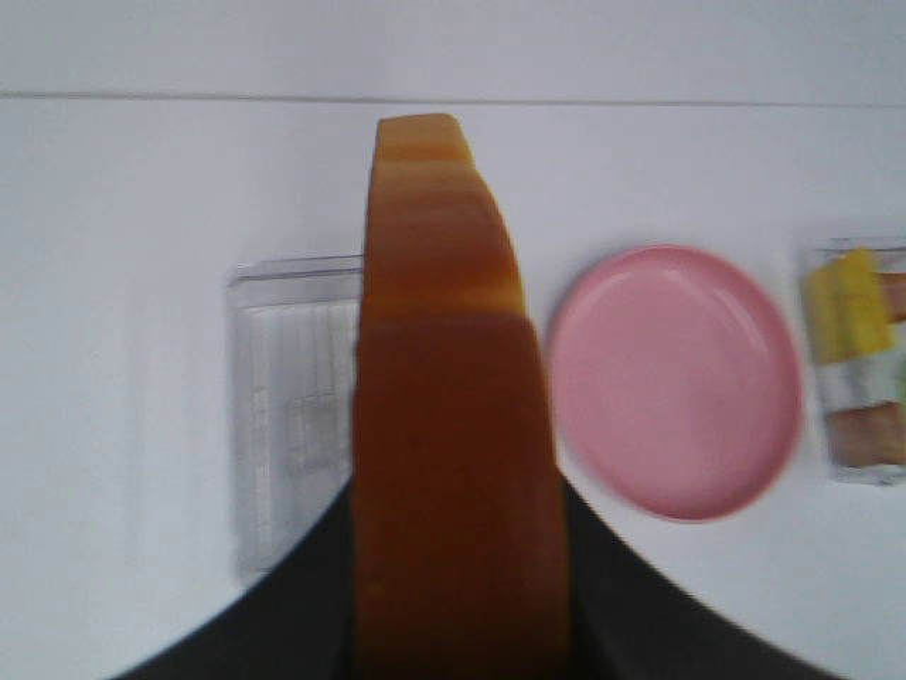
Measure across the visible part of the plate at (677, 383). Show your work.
Actual size ~ 19.7 cm
Edges: (675, 247), (675, 517)
Size in the image = 517 - 247 = 270 px
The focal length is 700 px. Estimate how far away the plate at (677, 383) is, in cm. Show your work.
Distance = focal length * actual size / size in the image = 700 * 19.7 / 270 = 51.1 cm
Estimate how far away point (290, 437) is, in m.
0.469
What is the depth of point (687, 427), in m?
0.519
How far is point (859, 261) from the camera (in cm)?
53.5
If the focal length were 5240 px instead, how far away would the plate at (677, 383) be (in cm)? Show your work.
Distance = focal length * actual size / size in the image = 5240 * 19.7 / 270 = 382.3 cm
